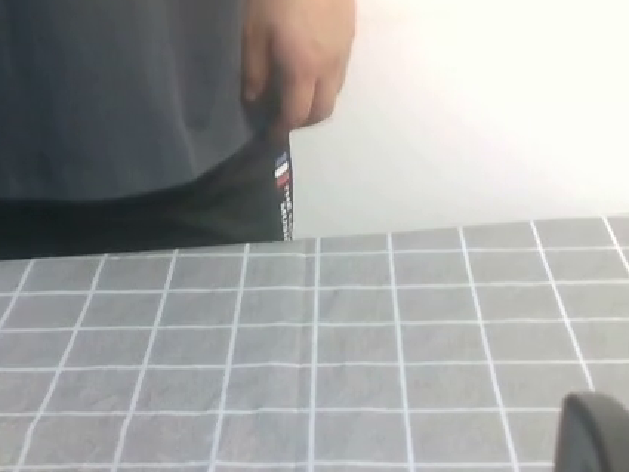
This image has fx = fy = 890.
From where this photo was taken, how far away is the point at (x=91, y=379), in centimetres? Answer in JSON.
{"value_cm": 56.6}
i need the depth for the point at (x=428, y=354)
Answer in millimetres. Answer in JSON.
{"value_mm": 572}
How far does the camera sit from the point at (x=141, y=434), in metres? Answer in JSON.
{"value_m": 0.514}
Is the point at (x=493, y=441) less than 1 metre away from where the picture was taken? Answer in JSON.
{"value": true}
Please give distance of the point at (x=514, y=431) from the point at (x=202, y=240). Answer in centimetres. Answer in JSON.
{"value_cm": 32.5}
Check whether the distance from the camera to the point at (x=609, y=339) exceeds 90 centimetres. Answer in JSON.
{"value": false}
